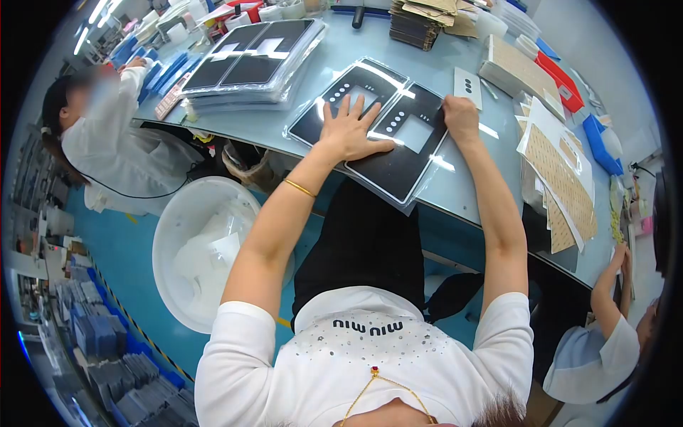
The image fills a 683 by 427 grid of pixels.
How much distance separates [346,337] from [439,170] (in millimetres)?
321

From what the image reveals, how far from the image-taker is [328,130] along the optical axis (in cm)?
35.9

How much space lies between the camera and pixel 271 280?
271 millimetres

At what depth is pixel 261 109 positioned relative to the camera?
1.301ft

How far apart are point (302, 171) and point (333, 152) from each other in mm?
57

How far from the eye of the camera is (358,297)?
414mm

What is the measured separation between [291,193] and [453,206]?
281 millimetres

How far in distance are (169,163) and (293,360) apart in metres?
0.920

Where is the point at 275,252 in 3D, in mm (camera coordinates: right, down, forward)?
(-85, 42, 296)

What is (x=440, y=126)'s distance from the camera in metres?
0.384

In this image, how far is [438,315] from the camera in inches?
28.98

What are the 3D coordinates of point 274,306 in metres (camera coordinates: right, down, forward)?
(-0.080, 0.108, 0.259)

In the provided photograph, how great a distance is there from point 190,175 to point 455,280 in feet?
3.710

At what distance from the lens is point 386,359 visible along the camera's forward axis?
22.2cm

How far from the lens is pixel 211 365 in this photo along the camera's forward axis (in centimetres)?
15.8

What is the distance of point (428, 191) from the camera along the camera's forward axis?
0.361 metres

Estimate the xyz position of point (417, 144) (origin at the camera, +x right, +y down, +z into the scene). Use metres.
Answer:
(0.154, -0.147, 0.376)

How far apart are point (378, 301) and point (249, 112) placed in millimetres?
478
